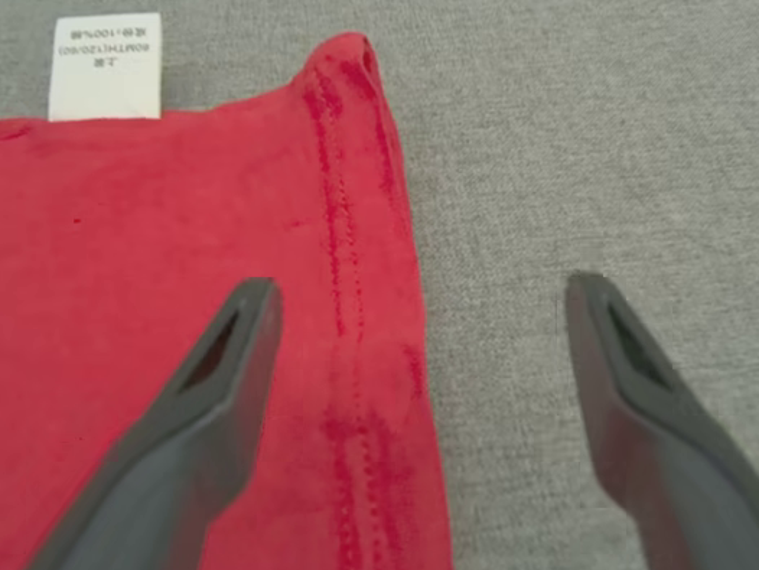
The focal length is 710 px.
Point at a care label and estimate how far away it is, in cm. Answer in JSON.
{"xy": [107, 67], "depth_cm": 17.7}
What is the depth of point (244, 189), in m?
0.16
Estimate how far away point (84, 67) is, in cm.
17.6
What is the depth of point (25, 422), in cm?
12.8
